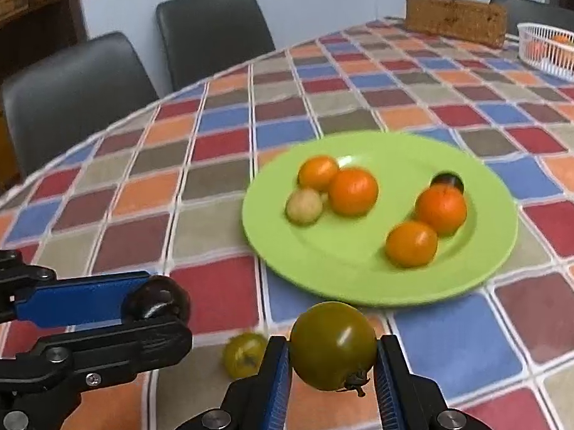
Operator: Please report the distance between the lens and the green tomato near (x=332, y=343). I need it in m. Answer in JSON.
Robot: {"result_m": 0.11}
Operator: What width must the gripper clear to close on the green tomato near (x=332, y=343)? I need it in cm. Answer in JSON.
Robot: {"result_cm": 3}
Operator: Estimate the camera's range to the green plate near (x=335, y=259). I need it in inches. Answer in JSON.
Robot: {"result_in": 11}
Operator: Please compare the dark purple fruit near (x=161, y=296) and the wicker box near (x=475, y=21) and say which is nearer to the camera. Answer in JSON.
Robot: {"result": "dark purple fruit"}
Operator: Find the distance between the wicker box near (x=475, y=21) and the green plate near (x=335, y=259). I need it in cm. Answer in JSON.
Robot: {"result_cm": 81}
